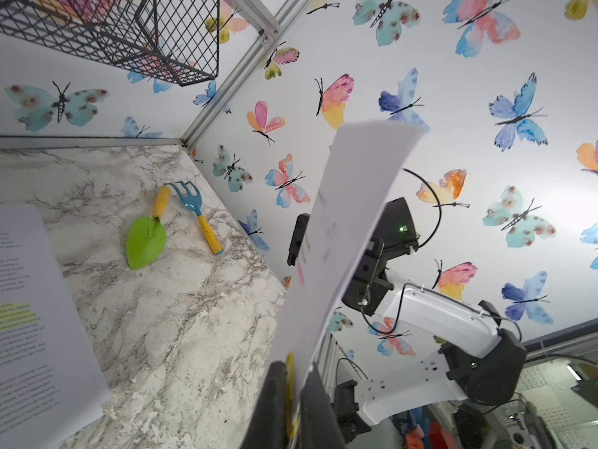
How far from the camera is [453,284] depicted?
71.5 cm

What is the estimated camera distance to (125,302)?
15.71 inches

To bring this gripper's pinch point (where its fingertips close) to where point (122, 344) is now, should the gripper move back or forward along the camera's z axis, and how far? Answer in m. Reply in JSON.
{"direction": "forward", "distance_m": 0.272}

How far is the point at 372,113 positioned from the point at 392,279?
0.46 meters

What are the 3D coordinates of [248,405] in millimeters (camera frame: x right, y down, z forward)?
(-101, 335, 488)

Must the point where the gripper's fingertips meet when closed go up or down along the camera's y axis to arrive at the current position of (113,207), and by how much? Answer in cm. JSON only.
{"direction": "up", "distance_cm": 8.2}

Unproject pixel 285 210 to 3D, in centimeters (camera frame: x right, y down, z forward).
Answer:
(-4.4, -3.9, 80.0)

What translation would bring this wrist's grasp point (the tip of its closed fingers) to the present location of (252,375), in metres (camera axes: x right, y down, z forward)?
(-0.096, 0.253, 0.437)

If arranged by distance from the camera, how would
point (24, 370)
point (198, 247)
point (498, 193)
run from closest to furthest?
point (24, 370) < point (198, 247) < point (498, 193)

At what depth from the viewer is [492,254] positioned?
2.192ft

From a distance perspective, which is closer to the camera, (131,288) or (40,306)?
(40,306)

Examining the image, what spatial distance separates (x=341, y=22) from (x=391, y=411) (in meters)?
0.81

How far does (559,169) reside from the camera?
58.7 centimetres

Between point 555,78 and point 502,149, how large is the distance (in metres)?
0.15

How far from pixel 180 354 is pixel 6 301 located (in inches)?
9.52

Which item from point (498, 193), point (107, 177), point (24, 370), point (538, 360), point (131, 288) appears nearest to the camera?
point (24, 370)

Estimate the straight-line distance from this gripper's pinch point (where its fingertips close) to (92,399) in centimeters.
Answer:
37.5

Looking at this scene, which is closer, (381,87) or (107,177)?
(107,177)

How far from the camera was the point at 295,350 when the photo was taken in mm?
89

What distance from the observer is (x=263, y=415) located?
0.07 meters

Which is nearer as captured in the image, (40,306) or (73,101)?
(40,306)

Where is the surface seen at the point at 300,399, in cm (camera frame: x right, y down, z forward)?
(0.0, 4.8, 7.2)

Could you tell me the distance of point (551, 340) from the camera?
2.203 ft

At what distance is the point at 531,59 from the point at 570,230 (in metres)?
0.37

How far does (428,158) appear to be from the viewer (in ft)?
2.15

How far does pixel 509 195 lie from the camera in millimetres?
625

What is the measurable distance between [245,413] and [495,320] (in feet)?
1.50
